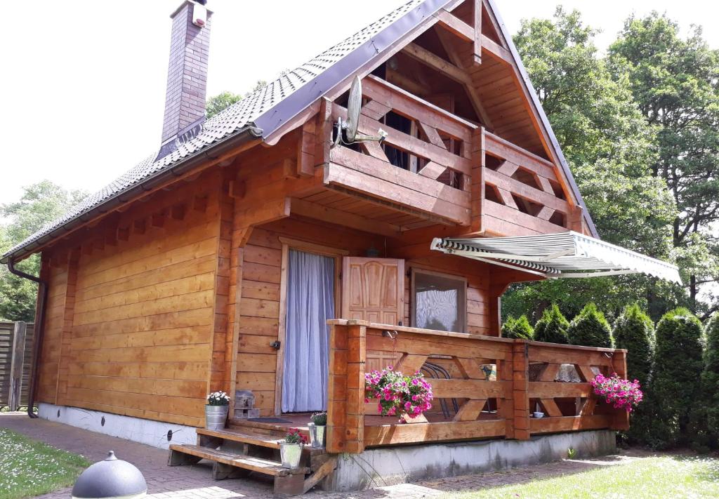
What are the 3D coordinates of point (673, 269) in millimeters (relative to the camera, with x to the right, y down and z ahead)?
(4199, 273, 8211)

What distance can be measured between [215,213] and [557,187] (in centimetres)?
538

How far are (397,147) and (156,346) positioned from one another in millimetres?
4226

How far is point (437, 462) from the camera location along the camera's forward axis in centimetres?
620

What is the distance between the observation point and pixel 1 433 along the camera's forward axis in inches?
361

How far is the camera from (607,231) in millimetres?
17953

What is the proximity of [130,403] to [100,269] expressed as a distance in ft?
9.40

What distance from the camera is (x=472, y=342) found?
671 cm

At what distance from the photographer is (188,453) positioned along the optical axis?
246 inches

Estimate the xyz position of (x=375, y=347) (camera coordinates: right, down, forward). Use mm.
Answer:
(144, 892, 5605)

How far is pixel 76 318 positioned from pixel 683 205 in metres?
22.7

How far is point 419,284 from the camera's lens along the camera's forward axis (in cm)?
923

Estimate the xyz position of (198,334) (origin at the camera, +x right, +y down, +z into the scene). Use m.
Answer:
(-1.92, 1.01, 7.31)

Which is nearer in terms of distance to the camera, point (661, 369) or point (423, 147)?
point (423, 147)

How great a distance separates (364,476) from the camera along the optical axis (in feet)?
18.1

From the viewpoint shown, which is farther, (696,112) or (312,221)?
(696,112)

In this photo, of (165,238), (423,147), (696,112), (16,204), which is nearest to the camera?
(423,147)

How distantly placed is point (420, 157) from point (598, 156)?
14312mm

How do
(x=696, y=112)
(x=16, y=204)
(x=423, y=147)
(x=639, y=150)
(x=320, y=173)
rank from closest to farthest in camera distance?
(x=320, y=173) → (x=423, y=147) → (x=639, y=150) → (x=696, y=112) → (x=16, y=204)

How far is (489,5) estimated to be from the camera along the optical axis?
8492 millimetres

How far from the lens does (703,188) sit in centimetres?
2331

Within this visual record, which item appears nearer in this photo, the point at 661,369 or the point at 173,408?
the point at 173,408

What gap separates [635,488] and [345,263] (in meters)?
4.20
